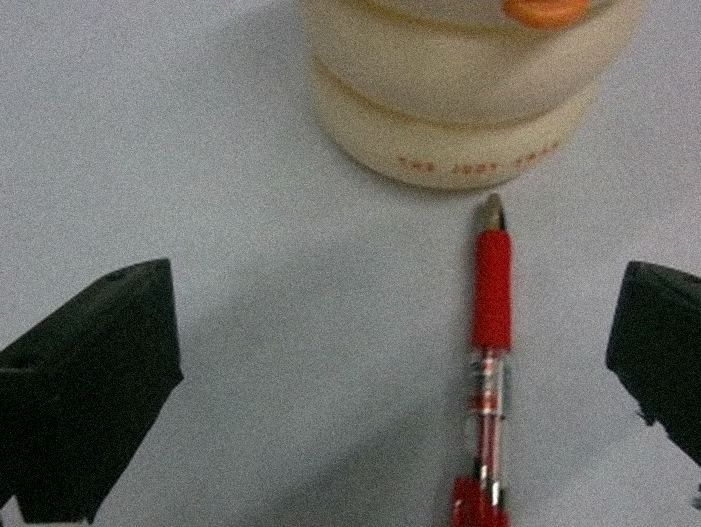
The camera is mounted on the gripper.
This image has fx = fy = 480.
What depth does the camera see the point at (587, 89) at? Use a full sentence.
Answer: Judging by eye, the point at (587, 89) is 6.0 inches from the camera.
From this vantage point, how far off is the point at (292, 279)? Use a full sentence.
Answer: The camera is separated from the point at (292, 279) by 6.3 inches.
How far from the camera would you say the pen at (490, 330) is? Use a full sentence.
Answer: Seen from the camera, the pen at (490, 330) lies at a depth of 5.5 inches.
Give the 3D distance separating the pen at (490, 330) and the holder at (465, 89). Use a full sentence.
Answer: distance from the pen at (490, 330) to the holder at (465, 89) is roughly 2.7 inches
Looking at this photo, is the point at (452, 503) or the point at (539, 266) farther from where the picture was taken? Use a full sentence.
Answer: Comparing how far the point at (452, 503) and the point at (539, 266) are from the camera, the farther is the point at (539, 266).
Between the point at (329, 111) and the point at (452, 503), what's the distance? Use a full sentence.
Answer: In the real scene, the point at (329, 111) and the point at (452, 503) are separated by 4.9 inches, point to point.
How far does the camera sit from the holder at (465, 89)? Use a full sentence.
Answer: The distance between the lens and the holder at (465, 89) is 4.8 inches.
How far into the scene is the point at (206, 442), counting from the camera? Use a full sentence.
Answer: The distance between the lens and the point at (206, 442) is 5.5 inches.
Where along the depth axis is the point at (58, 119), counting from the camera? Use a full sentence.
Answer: The depth of the point at (58, 119) is 7.6 inches.
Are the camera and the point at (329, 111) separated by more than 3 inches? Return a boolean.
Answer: True
